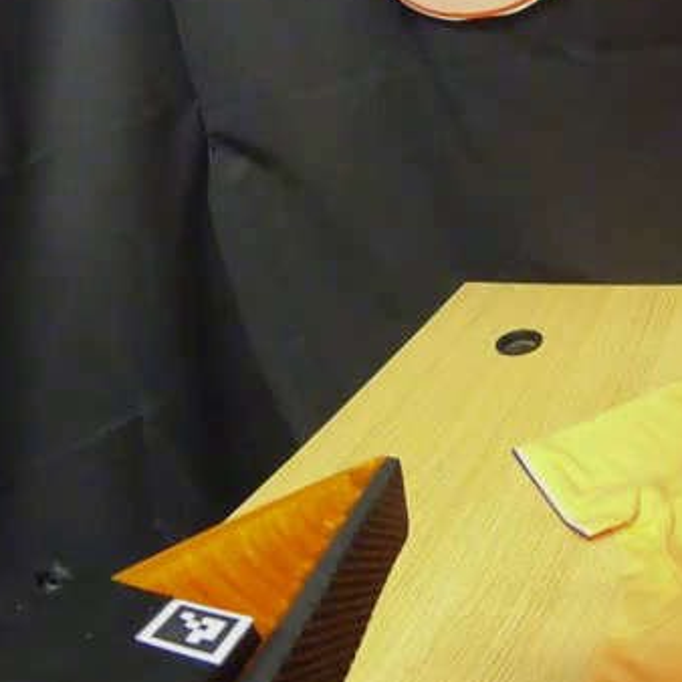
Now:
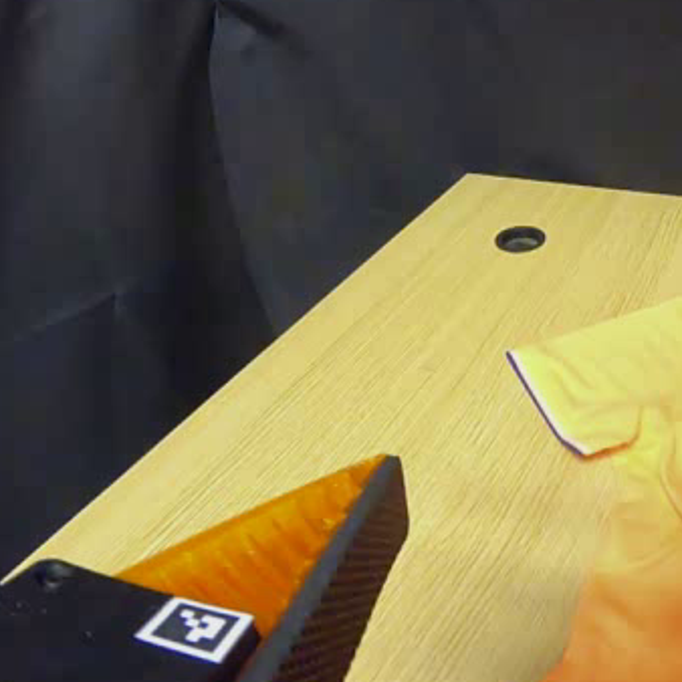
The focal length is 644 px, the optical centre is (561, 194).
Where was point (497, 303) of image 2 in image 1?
[500, 405]
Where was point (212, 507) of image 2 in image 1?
hidden
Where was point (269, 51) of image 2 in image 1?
[263, 180]
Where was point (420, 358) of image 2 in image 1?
[434, 461]
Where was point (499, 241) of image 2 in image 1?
[499, 345]
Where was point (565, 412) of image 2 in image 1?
[569, 498]
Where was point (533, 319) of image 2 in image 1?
[535, 417]
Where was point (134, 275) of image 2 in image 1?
[158, 394]
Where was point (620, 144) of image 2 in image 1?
[604, 240]
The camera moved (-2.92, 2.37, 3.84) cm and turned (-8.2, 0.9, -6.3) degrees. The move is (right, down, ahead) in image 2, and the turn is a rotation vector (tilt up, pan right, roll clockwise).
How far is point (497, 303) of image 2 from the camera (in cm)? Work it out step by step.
In image 1: (500, 405)
Lens distortion: too large to triangulate
Estimated depth ≈ 60.3 cm
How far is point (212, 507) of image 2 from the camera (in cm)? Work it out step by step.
In image 1: hidden, so can't triangulate
Estimated depth ≈ 36.9 cm
